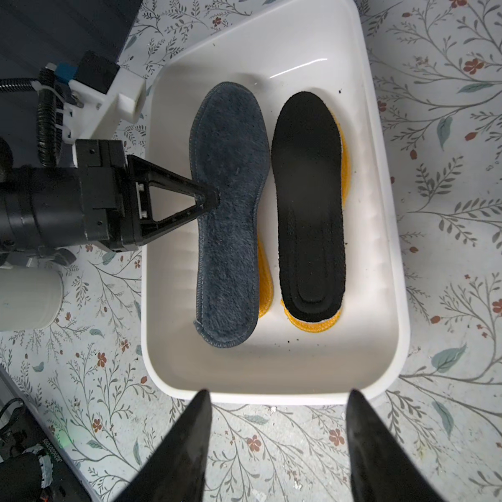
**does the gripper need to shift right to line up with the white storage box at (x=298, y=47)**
yes

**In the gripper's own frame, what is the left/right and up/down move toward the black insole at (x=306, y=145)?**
0.024m right; 0.044m up

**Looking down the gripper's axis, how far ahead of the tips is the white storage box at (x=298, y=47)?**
0.294m

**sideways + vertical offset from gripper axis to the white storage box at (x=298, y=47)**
0.015m right; 0.130m up

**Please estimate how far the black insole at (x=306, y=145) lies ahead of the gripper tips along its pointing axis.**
0.250m

